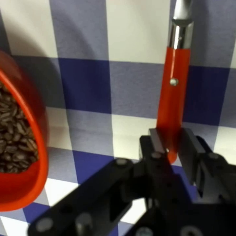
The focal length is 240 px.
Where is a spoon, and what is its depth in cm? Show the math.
Pixel: (175, 75)
Opposite edges: (162, 79), (187, 82)
Span in the image = sqrt((187 - 162)**2 + (82 - 79)**2) = 25 px
True span ~ 1.6 cm
Depth = focal length * true span / span in the image = 240 * 1.6 / 25 = 15.4 cm
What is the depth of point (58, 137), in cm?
22.5
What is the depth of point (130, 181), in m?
0.12
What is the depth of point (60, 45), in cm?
18.0
